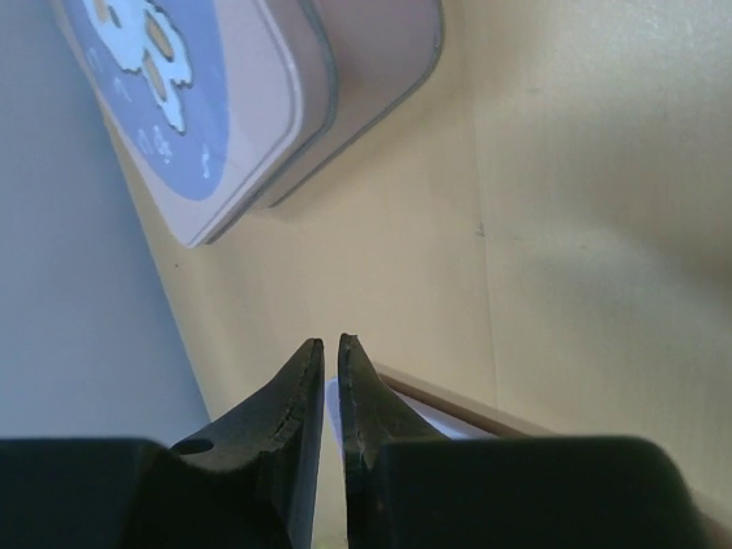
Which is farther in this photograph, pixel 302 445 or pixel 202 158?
pixel 202 158

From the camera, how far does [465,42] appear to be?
0.156m

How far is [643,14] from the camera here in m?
0.116

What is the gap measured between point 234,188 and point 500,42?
0.096 meters

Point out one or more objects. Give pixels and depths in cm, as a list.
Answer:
- tin (256, 81): 13.7 cm

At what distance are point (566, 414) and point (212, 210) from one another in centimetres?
15.1

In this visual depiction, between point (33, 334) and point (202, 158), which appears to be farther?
point (33, 334)

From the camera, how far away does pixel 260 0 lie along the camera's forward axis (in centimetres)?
12.1

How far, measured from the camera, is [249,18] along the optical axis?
5.01 inches

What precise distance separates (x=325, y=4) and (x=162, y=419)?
712mm

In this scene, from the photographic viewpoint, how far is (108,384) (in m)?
0.656

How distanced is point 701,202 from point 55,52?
617 mm

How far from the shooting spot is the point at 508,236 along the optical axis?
17.2cm

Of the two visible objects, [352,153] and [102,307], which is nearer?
[352,153]

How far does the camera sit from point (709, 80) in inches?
4.38

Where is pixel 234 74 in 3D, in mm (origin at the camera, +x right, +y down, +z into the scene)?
(-37, -56, 145)

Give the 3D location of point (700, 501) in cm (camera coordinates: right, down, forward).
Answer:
(9.7, 6.6, 15.1)

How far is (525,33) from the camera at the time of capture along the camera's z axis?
14.0 cm
